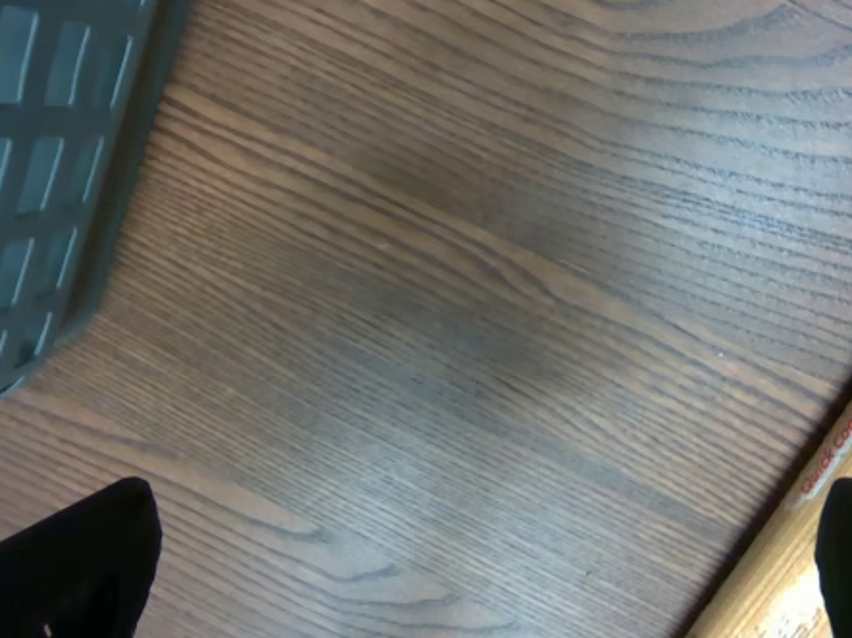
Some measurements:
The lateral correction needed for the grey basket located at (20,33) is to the left.
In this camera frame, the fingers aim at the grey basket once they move up.
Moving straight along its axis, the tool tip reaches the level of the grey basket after 4.3 inches.
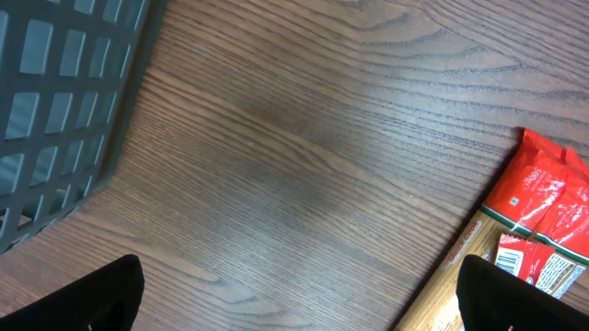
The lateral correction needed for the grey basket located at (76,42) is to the left.
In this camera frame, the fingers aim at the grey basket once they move up.
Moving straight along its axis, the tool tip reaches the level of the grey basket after 4.3 inches.
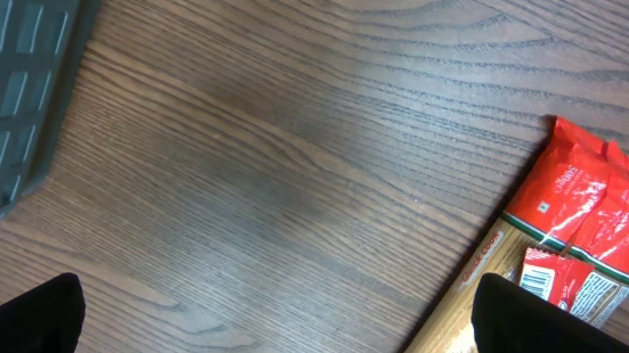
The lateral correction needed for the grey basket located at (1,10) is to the left.
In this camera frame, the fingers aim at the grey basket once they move up.
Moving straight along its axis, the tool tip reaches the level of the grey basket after 4.3 inches.
